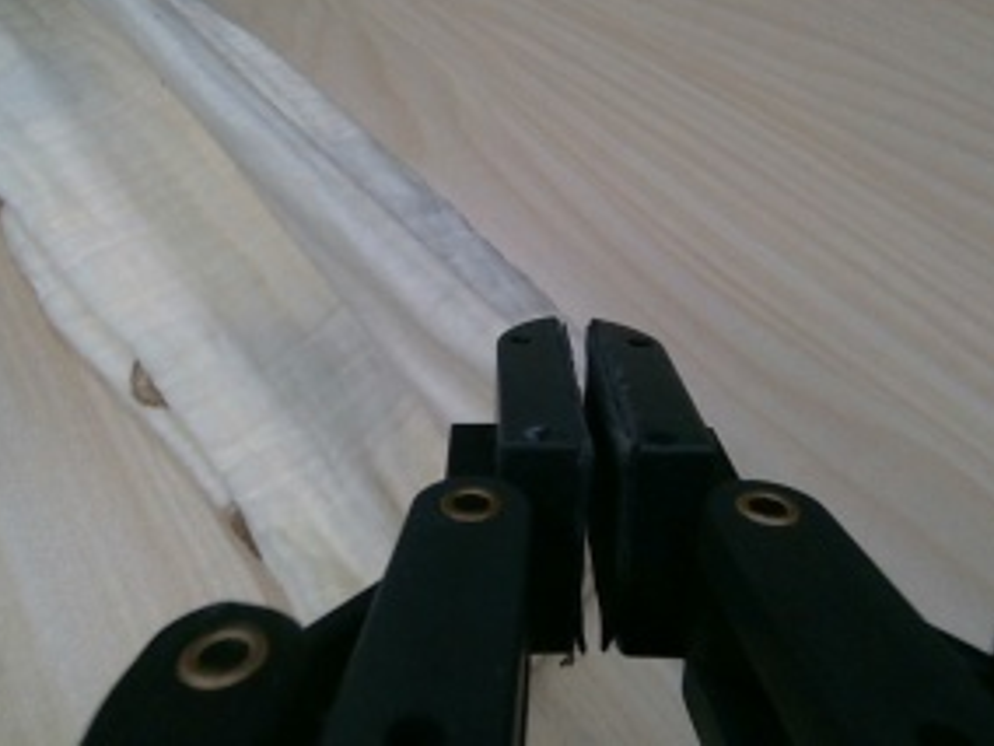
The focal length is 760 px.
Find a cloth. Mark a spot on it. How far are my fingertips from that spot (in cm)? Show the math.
Where the fingertips would meet: pixel (556, 370), depth ≈ 11.2 cm
Cloth: pixel (271, 288), depth ≈ 19.0 cm
Forward = object depth - fingertip depth = 19.0 - 11.2 = 7.8 cm
Right of the fingertips ≈ -6.5 cm
Down from the fingertips ≈ -1.6 cm
Total distance = sqrt(forward^2 + right^2 + down^2) = sqrt(7.8^2 + (-6.5)^2 + (-1.6)^2) = 10.3 cm
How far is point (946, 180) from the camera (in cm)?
20.0
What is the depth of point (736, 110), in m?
0.221
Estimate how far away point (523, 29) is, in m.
0.249
